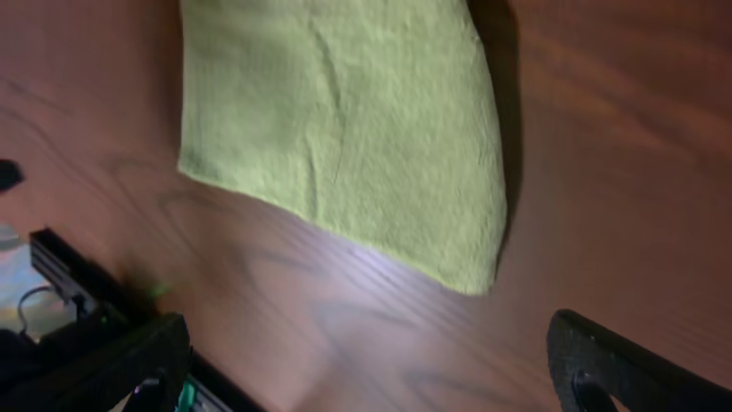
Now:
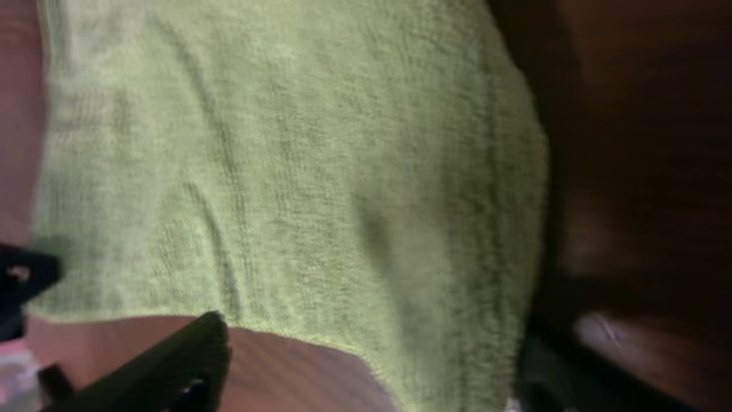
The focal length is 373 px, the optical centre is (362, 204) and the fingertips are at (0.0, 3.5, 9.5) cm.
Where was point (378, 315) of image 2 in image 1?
[411, 241]
